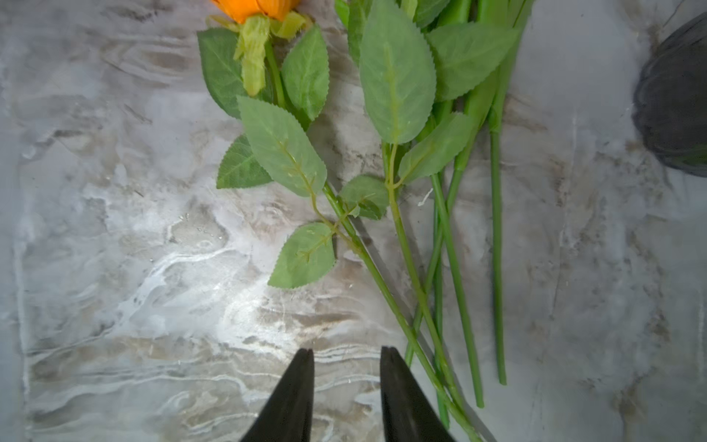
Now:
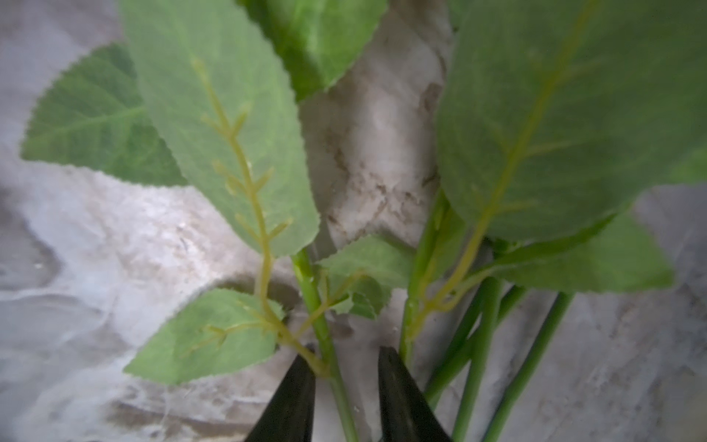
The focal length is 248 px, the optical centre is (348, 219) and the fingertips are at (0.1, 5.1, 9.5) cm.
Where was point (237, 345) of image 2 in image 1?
[315, 261]
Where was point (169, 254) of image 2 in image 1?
[270, 218]
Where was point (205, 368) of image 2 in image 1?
[303, 277]
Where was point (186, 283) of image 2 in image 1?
[281, 231]
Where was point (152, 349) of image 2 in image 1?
[278, 268]
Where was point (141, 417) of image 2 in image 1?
[272, 316]
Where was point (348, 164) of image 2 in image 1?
[340, 150]
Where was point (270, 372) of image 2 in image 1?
[332, 276]
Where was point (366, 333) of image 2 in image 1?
[379, 239]
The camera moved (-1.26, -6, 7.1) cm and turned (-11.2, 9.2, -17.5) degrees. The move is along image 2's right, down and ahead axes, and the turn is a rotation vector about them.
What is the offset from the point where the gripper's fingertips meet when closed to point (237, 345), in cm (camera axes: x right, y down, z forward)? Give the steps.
Match in image 1: (315, 261)
Lens distortion: small
Corrected for the turn = (315, 261) rotated by (11.2, -9.2, 17.5) degrees = (270, 195)
Parallax in y = 195 - 345 = -150 px
Pixels from centre = 195 - 219 = -24 px
Depth = (focal length * move down - pixels from centre * move ahead) / parallax = (248 * (-6) - (-24) * 7.1) / (-150) = (-1488 - (-170.4)) / (-150) = -1317.6 / (-150) = 8.8 cm
Right of the camera: about -3.9 cm
Down from the camera: about 4.2 cm
Offset = (right, down, depth) - fingertips = (-3.9, 4.2, 8.8) - (0.1, 5.1, 9.5) = (-4.0, -0.9, -0.7) cm
Is that point where the fingertips would close? maybe
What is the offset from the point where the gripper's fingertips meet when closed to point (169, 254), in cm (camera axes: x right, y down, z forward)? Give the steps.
Match in image 1: (270, 218)
Lens distortion: small
Corrected for the turn = (270, 218) rotated by (11.2, -9.2, 17.5) degrees = (233, 135)
Parallax in y = 135 - 254 = -119 px
Pixels from centre = 135 - 219 = -84 px
Depth = (focal length * move down - pixels from centre * move ahead) / parallax = (248 * (-6) - (-84) * 7.1) / (-119) = (-1488 - (-596.4)) / (-119) = -891.6 / (-119) = 7.5 cm
Right of the camera = (x - centre x) * depth / focal length = (169 - 348) * 7.5 / 248 = -5.4 cm
Down from the camera = (y - centre y) * depth / focal length = (254 - 219) * 7.5 / 248 = 1.1 cm
Offset = (right, down, depth) - fingertips = (-5.4, 1.1, 7.5) - (0.1, 5.1, 9.5) = (-5.5, -4.0, -2.0) cm
Is that point where the fingertips would close? no
